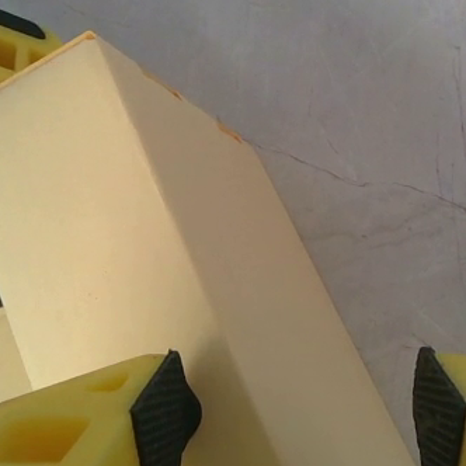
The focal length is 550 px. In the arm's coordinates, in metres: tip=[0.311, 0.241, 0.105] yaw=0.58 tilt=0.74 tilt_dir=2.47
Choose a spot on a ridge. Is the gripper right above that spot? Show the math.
Ridge: pixel (115, 216)
Where the gripper would land: (379, 346)
Gap right in the image ≈ -0.037 m
Gap up in the image ≈ 0.030 m
Image right, in the arm's axes = (cos(yaw), sin(yaw)) = (cos(0.58), sin(0.58)) = (0.836, 0.548)
Image up, in the arm's axes = (-sin(yaw), cos(yaw)) = (-0.548, 0.836)
Move = gap right × image right + gap up × image up = -0.037 × (0.836, 0.548) + 0.030 × (-0.548, 0.836) = (-0.047, 0.005) m
New position = tip + move = (0.311, 0.241) + (-0.047, 0.005) = (0.264, 0.246) m
Distance to move = √((-0.047)² + 0.005²) = 0.047 m
Lined up (within 0.02 m)? 0.047 ≥ 0.02, so no
